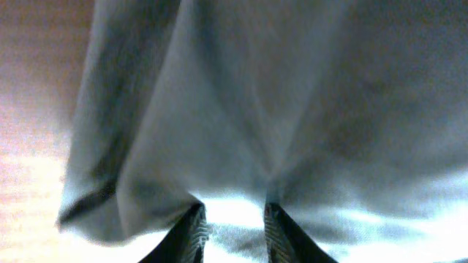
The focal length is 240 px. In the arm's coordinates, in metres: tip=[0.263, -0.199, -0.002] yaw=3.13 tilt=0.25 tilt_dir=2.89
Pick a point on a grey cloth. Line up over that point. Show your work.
Grey cloth: at (285, 102)
Spot straight below the gripper: (229, 202)
Offset right in the picture ≈ 0.021 m
Offset up in the picture ≈ 0.043 m
Picture right, in the arm's axes = (cos(yaw), sin(yaw)) = (cos(3.13), sin(3.13)) = (-1.000, 0.012)
Picture up, in the arm's axes = (-sin(yaw), cos(yaw)) = (-0.012, -1.000)
Move = offset right × picture right + offset up × picture up = 0.021 × (-1.000, 0.012) + 0.043 × (-0.012, -1.000) = (-0.022, -0.043) m
Target = tip + move = (0.263, -0.199) + (-0.022, -0.043) = (0.241, -0.242) m
Distance to move = √((-0.022)² + (-0.043)²) = 0.048 m
Lined up before moving (within 0.02 m)? 0.048 ≥ 0.02, so no
